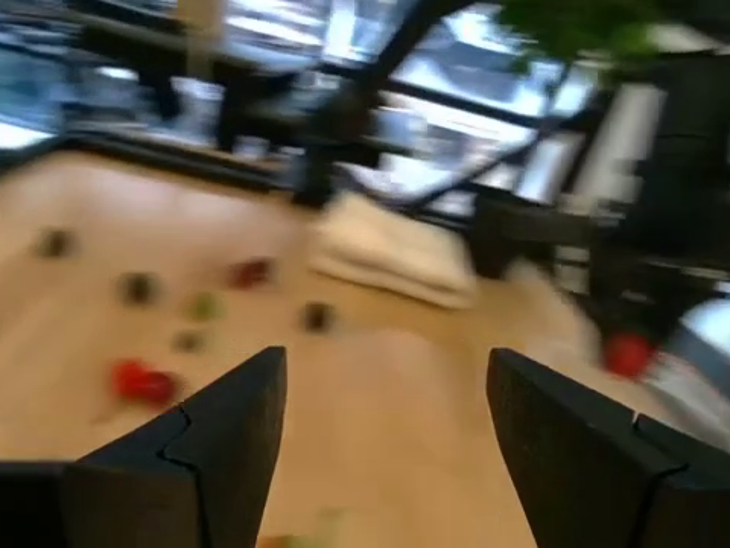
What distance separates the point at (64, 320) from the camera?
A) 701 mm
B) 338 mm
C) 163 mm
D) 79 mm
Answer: B
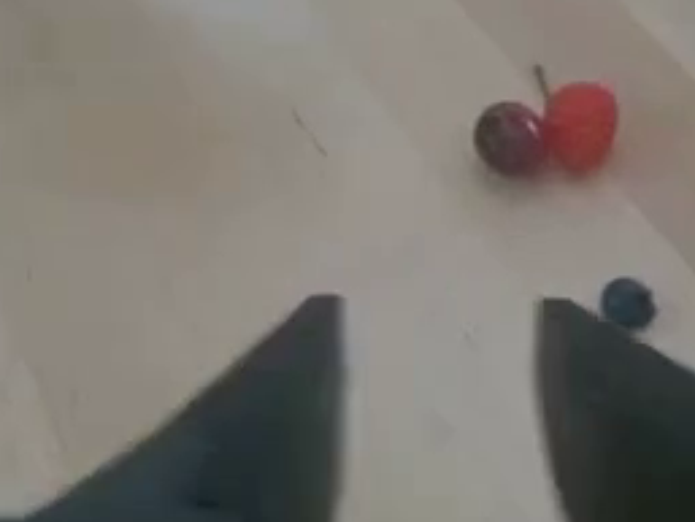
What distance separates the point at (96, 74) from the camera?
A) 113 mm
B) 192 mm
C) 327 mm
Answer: C
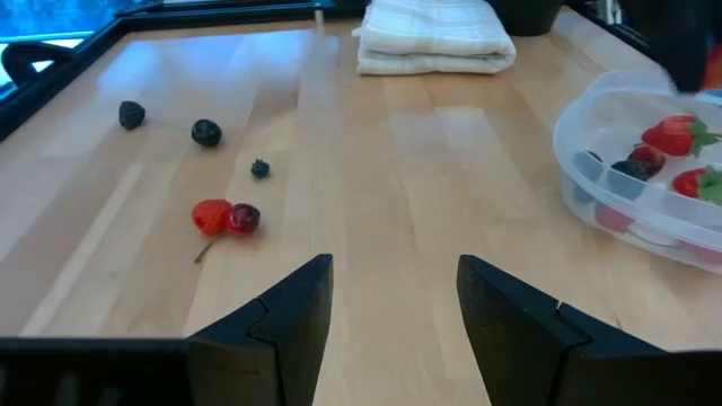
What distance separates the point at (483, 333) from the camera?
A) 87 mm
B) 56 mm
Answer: A
